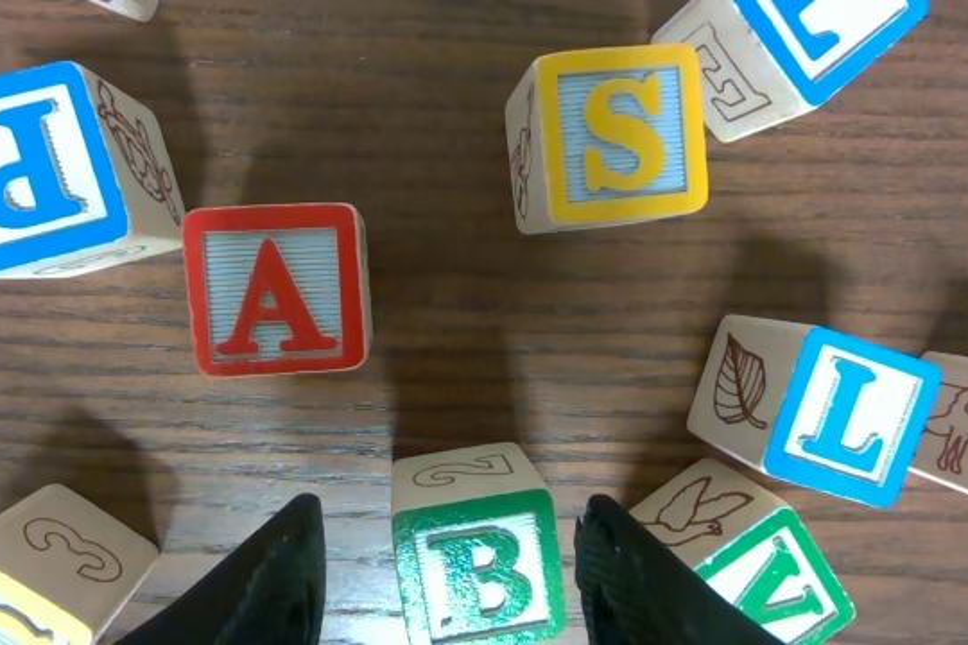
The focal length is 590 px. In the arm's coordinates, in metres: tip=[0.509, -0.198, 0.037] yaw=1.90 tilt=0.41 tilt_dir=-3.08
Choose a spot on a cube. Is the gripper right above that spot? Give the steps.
Cube: at (605, 106)
Spot straight below the gripper: (434, 503)
Gap right in the image ~ 0.029 m
Gap up in the image ~ 0.070 m
Image right, in the arm's axes = (cos(yaw), sin(yaw)) = (cos(1.90), sin(1.90)) = (-0.323, 0.946)
Image up, in the arm's axes = (-sin(yaw), cos(yaw)) = (-0.946, -0.323)
Move = gap right * image right + gap up * image up = 0.029 * (-0.323, 0.946) + 0.070 * (-0.946, -0.323) = (-0.076, 0.005) m
Goal = tip + move = (0.509, -0.198) + (-0.076, 0.005) = (0.433, -0.193) m
Length of the move = sqrt((-0.076)**2 + 0.005**2) = 0.076 m
Lined up (within 0.02 m)? 0.076 >= 0.02, so no
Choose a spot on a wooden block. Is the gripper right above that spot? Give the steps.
Wooden block: at (472, 507)
Spot straight below the gripper: (434, 503)
Gap right in the image ~ 0.007 m
Gap up in the image ~ -0.001 m
Image right, in the arm's axes = (cos(yaw), sin(yaw)) = (cos(1.90), sin(1.90)) = (-0.323, 0.946)
Image up, in the arm's axes = (-sin(yaw), cos(yaw)) = (-0.946, -0.323)
Move = gap right * image right + gap up * image up = 0.007 * (-0.323, 0.946) + (-0.001) * (-0.946, -0.323) = (-0.001, 0.007) m
Goal = tip + move = (0.509, -0.198) + (-0.001, 0.007) = (0.508, -0.191) m
Length of the move = sqrt((-0.001)**2 + 0.007**2) = 0.007 m
Lined up (within 0.02 m)? 0.007 < 0.02, so yes
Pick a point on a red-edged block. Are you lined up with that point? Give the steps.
Red-edged block: at (273, 257)
Spot straight below the gripper: (434, 503)
Gap right in the image ~ -0.028 m
Gap up in the image ~ 0.044 m
Image right, in the arm's axes = (cos(yaw), sin(yaw)) = (cos(1.90), sin(1.90)) = (-0.323, 0.946)
Image up, in the arm's axes = (-sin(yaw), cos(yaw)) = (-0.946, -0.323)
Move = gap right * image right + gap up * image up = -0.028 * (-0.323, 0.946) + 0.044 * (-0.946, -0.323) = (-0.033, -0.041) m
Goal = tip + move = (0.509, -0.198) + (-0.033, -0.041) = (0.476, -0.239) m
Length of the move = sqrt((-0.033)**2 + (-0.041)**2) = 0.053 m
Lined up (within 0.02 m)? 0.053 >= 0.02, so no
